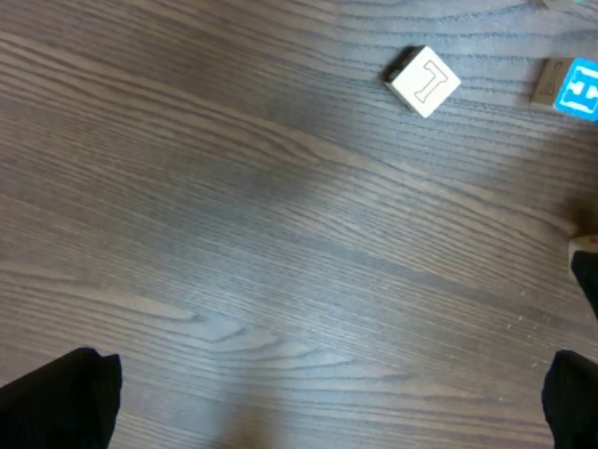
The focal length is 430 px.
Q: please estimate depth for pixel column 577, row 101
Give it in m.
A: I'd say 0.249 m.
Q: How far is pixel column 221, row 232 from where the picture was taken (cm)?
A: About 32.1 cm.
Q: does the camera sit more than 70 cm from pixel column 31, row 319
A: no
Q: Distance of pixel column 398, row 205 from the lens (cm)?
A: That's 30.9 cm.
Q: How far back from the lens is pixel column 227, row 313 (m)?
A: I'd say 0.345 m.
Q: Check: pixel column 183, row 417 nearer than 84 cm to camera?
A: yes
